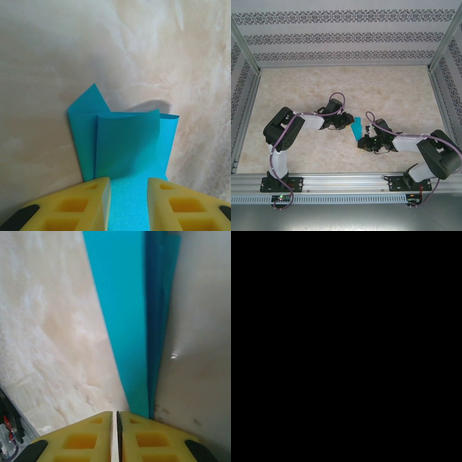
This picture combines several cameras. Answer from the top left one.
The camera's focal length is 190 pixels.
Q1. Figure out the three-component gripper-frame offset to the paper @ (x=125, y=144).
A1. The move is 0.001 m to the left, 0.023 m up and 0.002 m forward.

